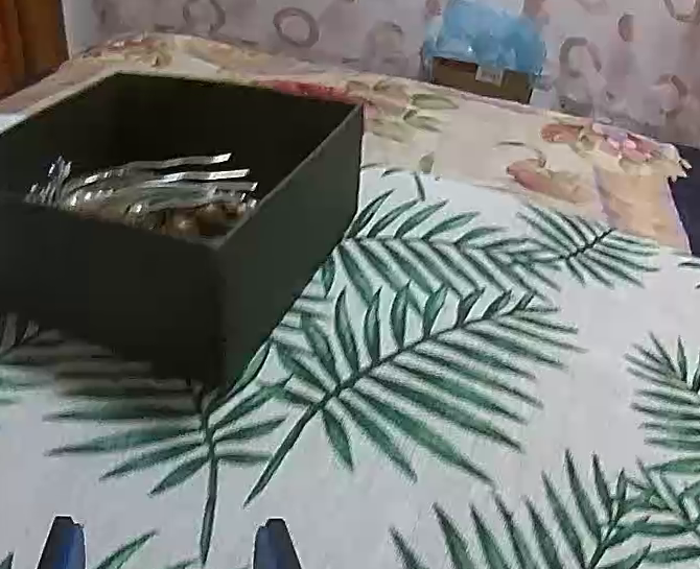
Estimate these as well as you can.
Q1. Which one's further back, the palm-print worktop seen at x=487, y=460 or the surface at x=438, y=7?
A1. the surface at x=438, y=7

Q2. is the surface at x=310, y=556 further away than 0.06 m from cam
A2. yes

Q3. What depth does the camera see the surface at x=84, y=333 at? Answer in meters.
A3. approximately 0.212 m

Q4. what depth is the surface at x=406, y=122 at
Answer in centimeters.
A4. approximately 120.0 cm

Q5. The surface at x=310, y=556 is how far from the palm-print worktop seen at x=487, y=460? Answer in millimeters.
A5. approximately 65 mm

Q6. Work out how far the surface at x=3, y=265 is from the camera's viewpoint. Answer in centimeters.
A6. approximately 20.7 cm

